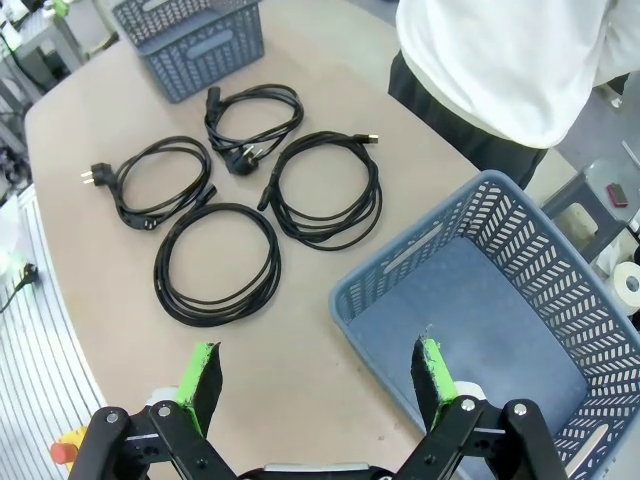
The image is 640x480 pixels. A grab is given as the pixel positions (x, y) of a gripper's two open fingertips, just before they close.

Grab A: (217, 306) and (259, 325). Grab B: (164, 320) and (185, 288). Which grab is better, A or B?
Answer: B

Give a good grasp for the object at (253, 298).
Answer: [[161, 319], [189, 291]]

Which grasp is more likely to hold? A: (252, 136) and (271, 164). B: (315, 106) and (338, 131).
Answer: A

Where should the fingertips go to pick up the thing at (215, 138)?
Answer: [[203, 140], [225, 132]]

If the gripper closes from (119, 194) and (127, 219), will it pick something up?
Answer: No

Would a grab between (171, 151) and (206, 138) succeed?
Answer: No

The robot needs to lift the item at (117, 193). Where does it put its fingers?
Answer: [[111, 219], [135, 194]]

